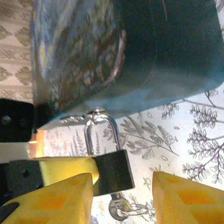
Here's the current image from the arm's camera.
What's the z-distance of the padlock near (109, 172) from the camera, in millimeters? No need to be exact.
127

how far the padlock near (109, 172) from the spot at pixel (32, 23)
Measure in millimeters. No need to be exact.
168

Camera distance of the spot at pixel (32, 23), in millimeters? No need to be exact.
190

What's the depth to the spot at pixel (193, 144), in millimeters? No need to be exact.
119

